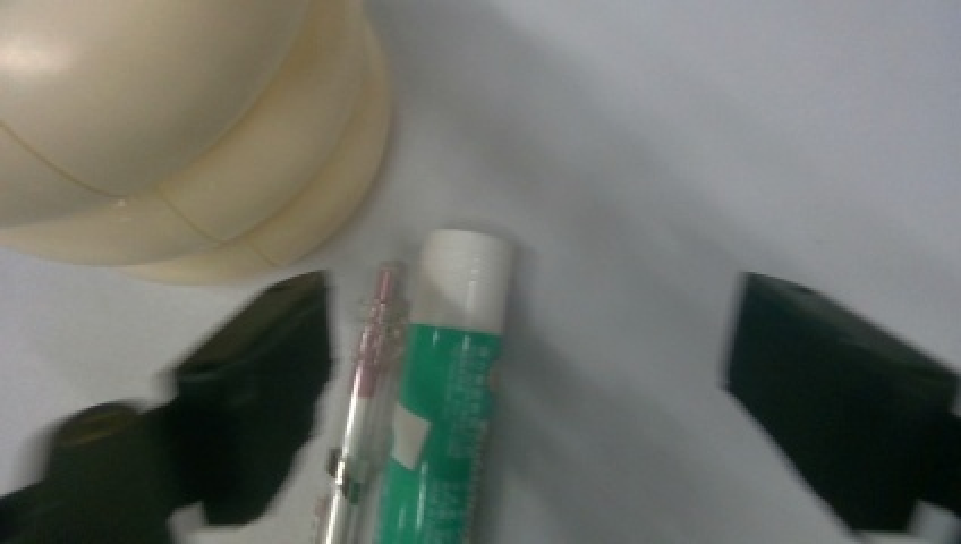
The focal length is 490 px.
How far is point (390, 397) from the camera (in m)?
0.144
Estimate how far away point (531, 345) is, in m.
0.148
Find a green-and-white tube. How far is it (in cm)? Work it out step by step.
Pixel: (445, 400)
Opposite edges: (401, 383), (491, 398)
Size in pixels = sqrt((491 - 401)**2 + (398 - 383)**2) = 91 px
Real size ~ 2.3 cm
Distance from the camera = focal length * real size / size in pixels = 490 * 2.3 / 91 = 12.4 cm
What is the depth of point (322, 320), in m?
0.084
